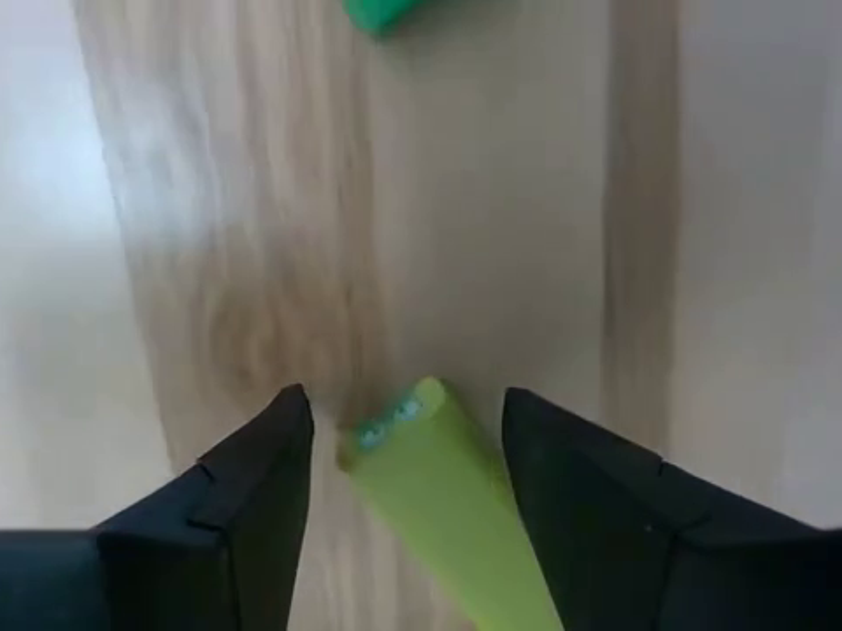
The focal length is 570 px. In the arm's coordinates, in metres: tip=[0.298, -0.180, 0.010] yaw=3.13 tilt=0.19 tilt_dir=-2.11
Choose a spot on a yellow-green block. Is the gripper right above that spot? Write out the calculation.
Yellow-green block: at (437, 491)
Going straight down, the gripper lands at: (407, 420)
Error right in the picture ≈ 0.006 m
Error up in the picture ≈ -0.014 m
Picture right, in the arm's axes = (cos(yaw), sin(yaw)) = (cos(3.13), sin(3.13)) = (-1.000, 0.012)
Picture up, in the arm's axes = (-sin(yaw), cos(yaw)) = (-0.012, -1.000)
Move = error right × picture right + error up × picture up = 0.006 × (-1.000, 0.012) + (-0.014) × (-0.012, -1.000) = (-0.006, 0.014) m
New position = tip + move = (0.298, -0.180) + (-0.006, 0.014) = (0.292, -0.166) m
Length of the move = √((-0.006)² + 0.014²) = 0.015 m
Lined up (within 0.02 m)? 0.015 < 0.02, so yes
